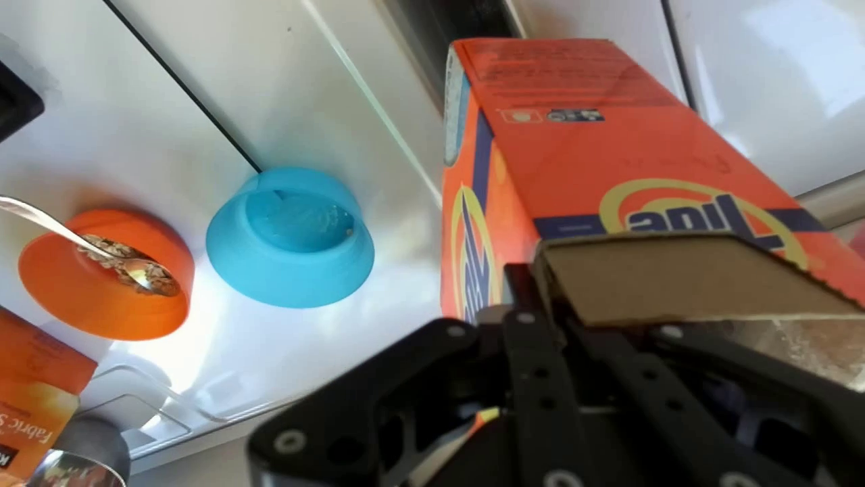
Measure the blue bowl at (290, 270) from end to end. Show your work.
Physical size ≈ 12.2 cm
Edge pixels: (214, 269), (361, 213)
Size in pixels = √((361 − 214)² + (269 − 213)²) = 157 px
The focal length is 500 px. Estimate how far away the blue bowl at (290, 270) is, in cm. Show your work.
Distance = focal length × physical size / size in pixels = 500 × 12.2 / 157 = 38.9 cm
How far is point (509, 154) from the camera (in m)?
0.183
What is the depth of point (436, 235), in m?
0.424
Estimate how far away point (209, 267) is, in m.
0.439
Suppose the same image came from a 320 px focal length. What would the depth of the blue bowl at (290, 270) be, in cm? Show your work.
Distance = focal length × physical size / size in pixels = 320 × 12.2 / 157 = 24.9 cm
